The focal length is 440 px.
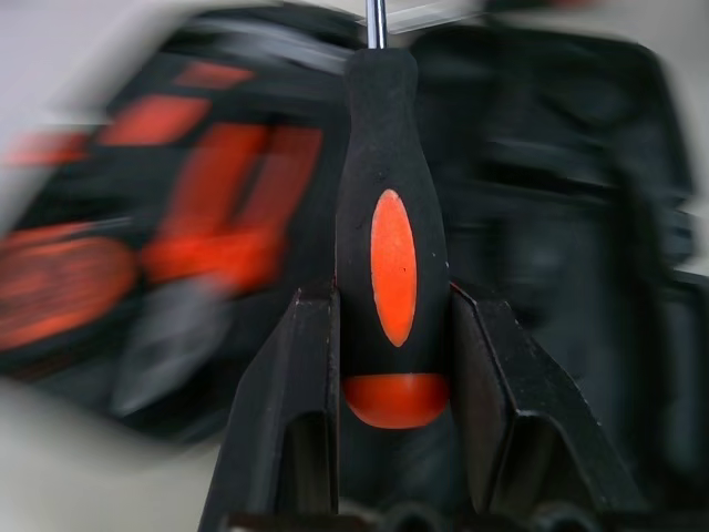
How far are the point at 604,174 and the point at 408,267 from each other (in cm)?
17.4

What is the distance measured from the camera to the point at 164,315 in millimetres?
176

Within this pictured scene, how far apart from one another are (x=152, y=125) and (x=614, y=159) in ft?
0.774

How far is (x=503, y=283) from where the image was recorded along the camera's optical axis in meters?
0.178

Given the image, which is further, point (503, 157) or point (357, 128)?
point (503, 157)

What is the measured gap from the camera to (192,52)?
0.266m

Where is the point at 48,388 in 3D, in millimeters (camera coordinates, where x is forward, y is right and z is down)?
(160, -113, 45)

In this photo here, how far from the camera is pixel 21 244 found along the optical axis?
0.662 feet

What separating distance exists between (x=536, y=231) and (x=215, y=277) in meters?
0.137

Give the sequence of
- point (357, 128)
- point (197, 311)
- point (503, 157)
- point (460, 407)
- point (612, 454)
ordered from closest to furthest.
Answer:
1. point (612, 454)
2. point (460, 407)
3. point (357, 128)
4. point (197, 311)
5. point (503, 157)

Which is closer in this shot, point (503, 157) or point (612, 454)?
point (612, 454)

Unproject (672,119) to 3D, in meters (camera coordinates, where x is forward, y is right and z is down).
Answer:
(0.215, 0.158, -0.073)

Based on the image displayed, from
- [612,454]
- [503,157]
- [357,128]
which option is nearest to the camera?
[612,454]

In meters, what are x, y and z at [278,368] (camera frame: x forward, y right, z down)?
(0.064, -0.011, 0.015)

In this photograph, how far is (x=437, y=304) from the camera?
81mm

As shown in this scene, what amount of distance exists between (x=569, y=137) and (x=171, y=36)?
255 millimetres

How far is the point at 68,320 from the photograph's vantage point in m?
0.176

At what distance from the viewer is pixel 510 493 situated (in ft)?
0.206

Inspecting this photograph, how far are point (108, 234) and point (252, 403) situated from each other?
172 mm

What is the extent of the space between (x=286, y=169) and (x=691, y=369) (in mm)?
184

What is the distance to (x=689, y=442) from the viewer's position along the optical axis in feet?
0.465

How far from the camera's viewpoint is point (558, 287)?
181 mm

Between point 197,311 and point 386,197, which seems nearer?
point 386,197
